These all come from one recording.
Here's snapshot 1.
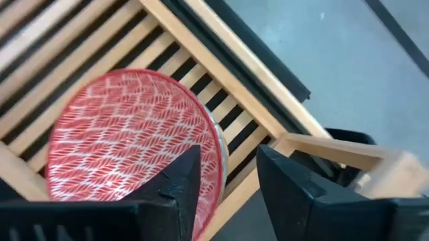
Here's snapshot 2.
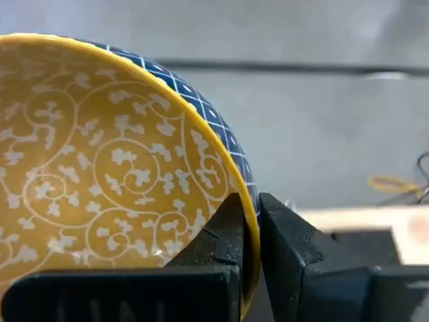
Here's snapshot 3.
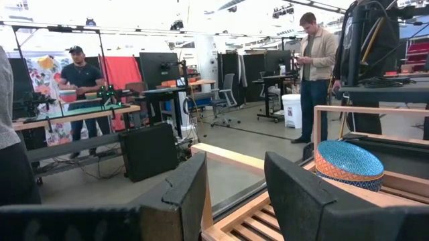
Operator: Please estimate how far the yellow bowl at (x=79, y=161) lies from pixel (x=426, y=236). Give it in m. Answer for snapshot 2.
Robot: Roughly 0.366 meters.
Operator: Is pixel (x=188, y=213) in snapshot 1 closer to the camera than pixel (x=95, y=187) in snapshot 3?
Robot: Yes.
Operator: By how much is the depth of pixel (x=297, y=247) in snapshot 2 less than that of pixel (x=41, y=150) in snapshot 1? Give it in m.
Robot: 0.186 meters.
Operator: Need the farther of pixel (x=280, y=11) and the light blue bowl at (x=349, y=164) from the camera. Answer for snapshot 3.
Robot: Pixel (x=280, y=11).
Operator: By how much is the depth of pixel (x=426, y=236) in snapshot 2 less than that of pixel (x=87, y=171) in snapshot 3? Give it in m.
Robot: 2.641 meters.
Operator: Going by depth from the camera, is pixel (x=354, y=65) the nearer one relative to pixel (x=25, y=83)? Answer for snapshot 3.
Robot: Yes.
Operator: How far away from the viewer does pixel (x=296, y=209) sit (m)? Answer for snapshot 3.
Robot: Roughly 0.072 meters.
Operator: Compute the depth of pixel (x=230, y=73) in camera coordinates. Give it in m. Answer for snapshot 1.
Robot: Roughly 0.265 meters.
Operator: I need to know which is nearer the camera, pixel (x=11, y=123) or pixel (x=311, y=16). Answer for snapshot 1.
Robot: Pixel (x=11, y=123).
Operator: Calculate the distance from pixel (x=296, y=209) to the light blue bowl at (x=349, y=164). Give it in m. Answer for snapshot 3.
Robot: Roughly 0.403 meters.
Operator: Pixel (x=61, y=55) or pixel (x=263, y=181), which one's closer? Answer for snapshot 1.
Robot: Pixel (x=263, y=181).
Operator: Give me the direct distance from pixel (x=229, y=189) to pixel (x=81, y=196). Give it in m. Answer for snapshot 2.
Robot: Roughly 0.071 meters.
